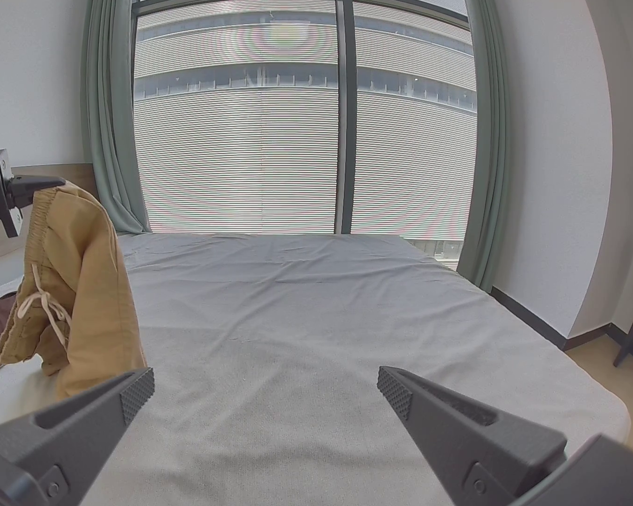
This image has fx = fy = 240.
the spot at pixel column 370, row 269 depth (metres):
0.979
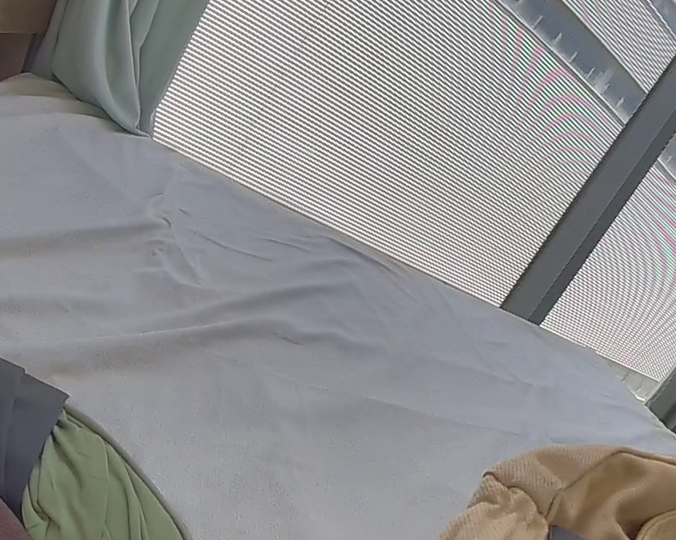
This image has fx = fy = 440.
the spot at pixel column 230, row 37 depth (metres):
1.057
